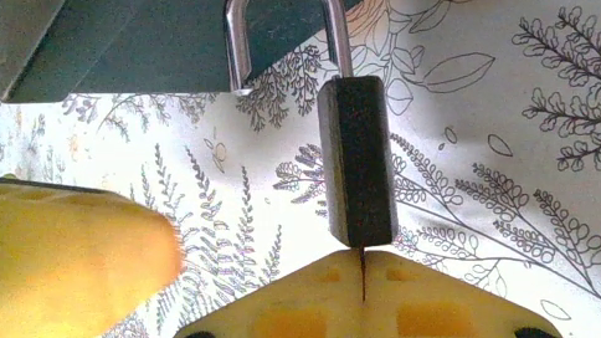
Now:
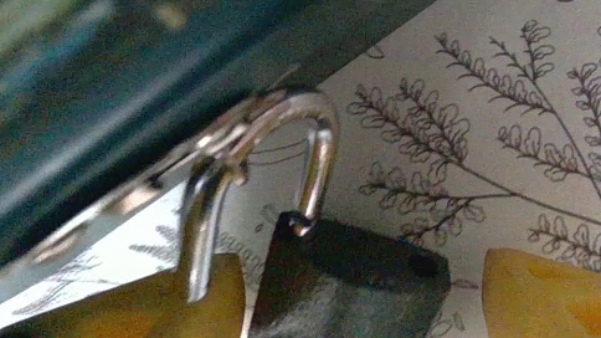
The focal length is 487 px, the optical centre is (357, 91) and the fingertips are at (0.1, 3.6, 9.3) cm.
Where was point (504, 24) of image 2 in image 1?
out of view
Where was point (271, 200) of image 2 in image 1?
[451, 122]
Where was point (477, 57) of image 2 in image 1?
out of view
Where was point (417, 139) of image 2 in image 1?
[576, 64]
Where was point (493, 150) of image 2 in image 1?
out of view
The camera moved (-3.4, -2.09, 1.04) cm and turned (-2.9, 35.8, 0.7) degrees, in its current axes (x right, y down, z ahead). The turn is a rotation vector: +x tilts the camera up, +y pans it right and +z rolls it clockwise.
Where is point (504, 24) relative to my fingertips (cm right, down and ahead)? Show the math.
Match in image 1: out of view, so can't triangulate
Depth by eye ≈ 9.4 cm
Right of the camera = (x - centre x) × depth / focal length = (504 - 357) × 9.4 / 487 = 2.8 cm
Down from the camera = (y - centre y) × depth / focal length = (24 - 91) × 9.4 / 487 = -1.3 cm
From the fingertips = (right, down, depth) - fingertips = (2.8, -1.3, 9.4) - (0.1, 3.6, 9.3) = (2.7, -4.9, 0.1) cm
Between the fingers? no
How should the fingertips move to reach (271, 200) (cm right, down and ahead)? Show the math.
Match in image 1: (451, 122)
Lens distortion: small
With the camera's turn undone = (451, 122) rotated by (2.9, -35.8, -0.7) degrees = (132, 99)
Shift in x = 132 - 271 = -139 px
Pixels from centre = 132 - 357 = -225 px
Depth = (focal length × move right - pixels from centre × move ahead) / shift = (487 × (-3.4) - (-225) × 1.04) / (-139) = (-1655.8 - (-234)) / (-139) = -1421.8 / (-139) = 10.2 cm
Right of the camera = (x - centre x) × depth / focal length = (271 - 357) × 10.2 / 487 = -1.8 cm
Down from the camera = (y - centre y) × depth / focal length = (200 - 91) × 10.2 / 487 = 2.3 cm
From the fingertips = (right, down, depth) - fingertips = (-1.8, 2.3, 10.2) - (0.1, 3.6, 9.3) = (-1.9, -1.3, 0.9) cm
Between the fingers? maybe
